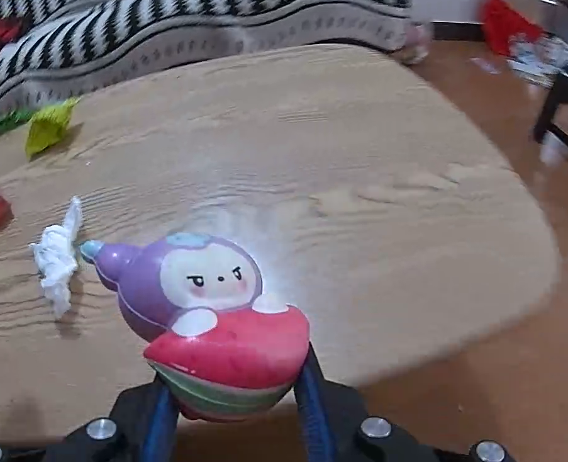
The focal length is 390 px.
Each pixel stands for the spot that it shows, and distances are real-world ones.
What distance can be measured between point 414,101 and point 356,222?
0.228 meters

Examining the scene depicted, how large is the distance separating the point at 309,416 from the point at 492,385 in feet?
2.369

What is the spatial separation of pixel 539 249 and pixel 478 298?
87mm

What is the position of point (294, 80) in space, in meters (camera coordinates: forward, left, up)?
(0.496, -0.017, 0.204)

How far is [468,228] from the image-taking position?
0.969 feet

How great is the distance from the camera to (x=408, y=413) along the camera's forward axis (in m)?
0.615

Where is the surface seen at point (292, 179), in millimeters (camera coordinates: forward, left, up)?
(350, -8, 47)

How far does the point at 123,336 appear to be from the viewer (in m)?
0.250

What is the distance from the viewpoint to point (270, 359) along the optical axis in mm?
97

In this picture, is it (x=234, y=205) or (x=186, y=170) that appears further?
(x=186, y=170)

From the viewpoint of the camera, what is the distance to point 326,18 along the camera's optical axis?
2.981 feet

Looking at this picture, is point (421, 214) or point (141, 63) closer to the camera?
point (421, 214)

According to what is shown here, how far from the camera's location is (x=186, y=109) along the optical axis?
46.6cm

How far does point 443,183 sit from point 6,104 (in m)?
1.063

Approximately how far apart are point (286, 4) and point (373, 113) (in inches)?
24.99

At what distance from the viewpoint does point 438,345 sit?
0.756 feet

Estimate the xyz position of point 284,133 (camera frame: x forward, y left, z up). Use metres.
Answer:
(0.405, -0.001, 0.105)

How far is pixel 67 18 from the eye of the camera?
41.02 inches

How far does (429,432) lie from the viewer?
58.7 cm

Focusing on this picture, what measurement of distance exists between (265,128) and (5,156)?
39.7 cm

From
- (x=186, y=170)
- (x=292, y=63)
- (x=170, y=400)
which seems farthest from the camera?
(x=292, y=63)

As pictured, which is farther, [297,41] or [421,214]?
[297,41]

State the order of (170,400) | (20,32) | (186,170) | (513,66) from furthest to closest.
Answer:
(513,66) > (20,32) > (186,170) > (170,400)
